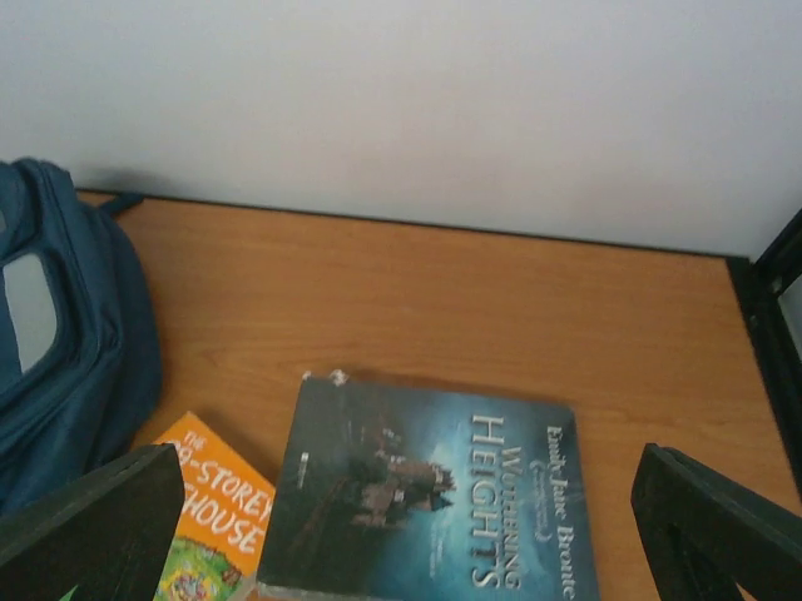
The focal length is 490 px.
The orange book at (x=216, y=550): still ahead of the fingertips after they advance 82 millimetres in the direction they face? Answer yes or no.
Yes
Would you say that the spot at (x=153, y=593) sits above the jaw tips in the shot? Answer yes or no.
No
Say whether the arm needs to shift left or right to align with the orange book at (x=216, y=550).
Left
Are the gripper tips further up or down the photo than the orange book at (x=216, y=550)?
Up
